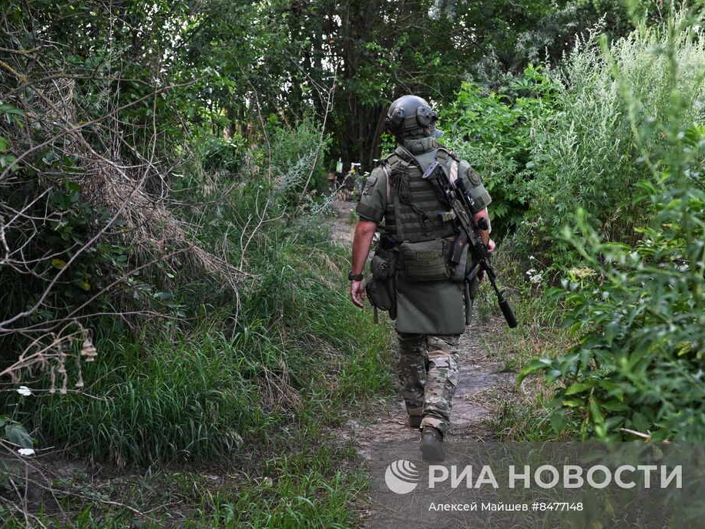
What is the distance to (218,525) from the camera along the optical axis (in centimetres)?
352

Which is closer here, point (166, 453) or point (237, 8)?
point (166, 453)

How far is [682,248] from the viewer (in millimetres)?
2805

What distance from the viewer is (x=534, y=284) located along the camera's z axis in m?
7.30

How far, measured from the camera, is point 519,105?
8.59 m

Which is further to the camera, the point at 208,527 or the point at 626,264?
the point at 208,527

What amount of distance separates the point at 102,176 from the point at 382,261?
1580mm

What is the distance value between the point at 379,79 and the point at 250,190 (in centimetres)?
1145

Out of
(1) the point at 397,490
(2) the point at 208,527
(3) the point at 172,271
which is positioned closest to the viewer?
(2) the point at 208,527

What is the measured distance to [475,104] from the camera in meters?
9.57

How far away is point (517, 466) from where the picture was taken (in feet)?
13.0

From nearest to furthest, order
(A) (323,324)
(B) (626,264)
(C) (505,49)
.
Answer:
(B) (626,264) → (A) (323,324) → (C) (505,49)

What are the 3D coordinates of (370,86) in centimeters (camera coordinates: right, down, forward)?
(40, -381, 1749)

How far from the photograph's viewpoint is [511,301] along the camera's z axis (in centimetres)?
723

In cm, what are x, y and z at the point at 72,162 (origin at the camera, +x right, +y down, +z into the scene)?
(-133, -49, 393)

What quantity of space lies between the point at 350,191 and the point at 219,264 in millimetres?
10516

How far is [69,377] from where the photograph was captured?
4.37 metres

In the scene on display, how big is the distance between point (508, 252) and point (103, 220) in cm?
493

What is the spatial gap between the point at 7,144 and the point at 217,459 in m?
1.94

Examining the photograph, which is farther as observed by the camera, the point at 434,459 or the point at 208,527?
the point at 434,459

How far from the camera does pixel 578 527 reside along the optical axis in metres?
3.26

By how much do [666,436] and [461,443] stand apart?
263 cm

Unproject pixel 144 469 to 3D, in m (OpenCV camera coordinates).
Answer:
(-1.04, 1.02, 4.12)
